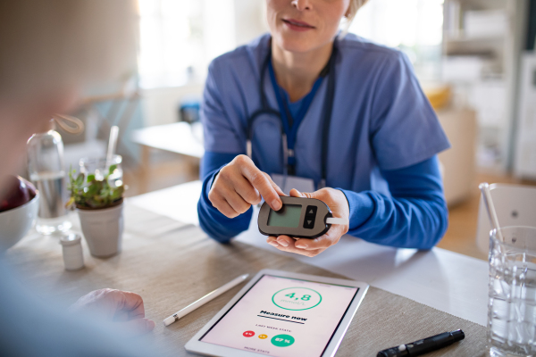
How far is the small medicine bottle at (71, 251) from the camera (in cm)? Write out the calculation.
Endpoints: (69, 233), (74, 269)
Actual size: about 7.2 cm
Size in the image = sqrt((74 - 69)^2 + (269 - 233)^2) = 36 px
Focal length: about 430 px
Distance from the camera = focal length * actual size / size in the image = 430 * 7.2 / 36 = 86.0 cm
